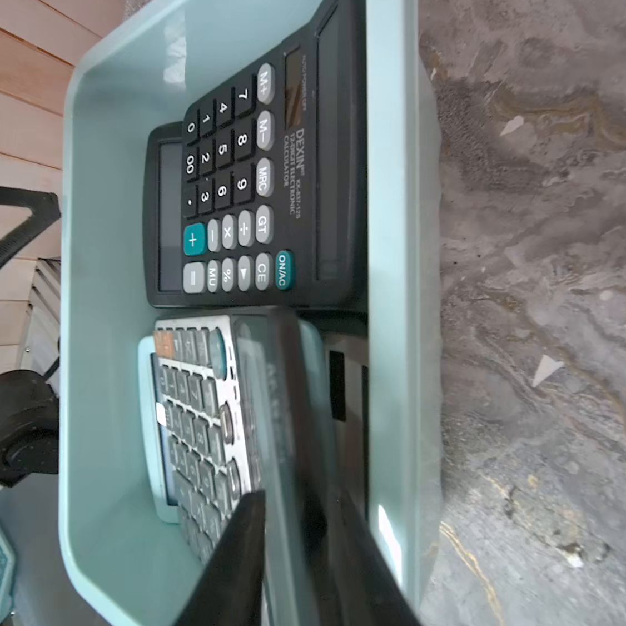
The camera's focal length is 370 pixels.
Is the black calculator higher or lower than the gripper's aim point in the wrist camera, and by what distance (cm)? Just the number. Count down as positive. -3.7
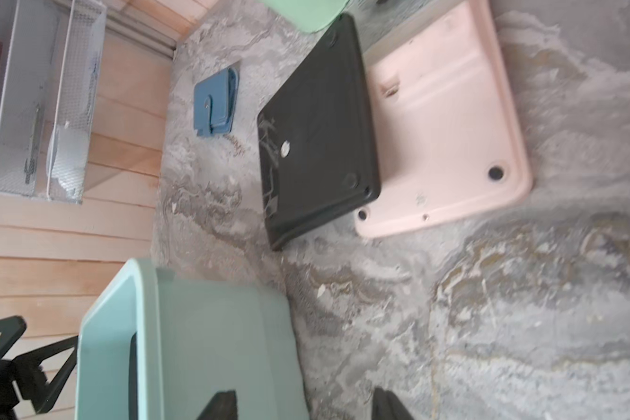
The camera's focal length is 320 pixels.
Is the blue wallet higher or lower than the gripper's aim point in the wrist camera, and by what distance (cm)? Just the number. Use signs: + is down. -4.6
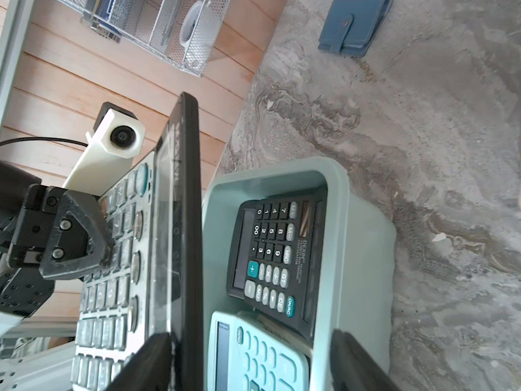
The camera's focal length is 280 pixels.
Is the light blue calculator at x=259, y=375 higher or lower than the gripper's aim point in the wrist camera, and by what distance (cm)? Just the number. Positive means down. 20.0
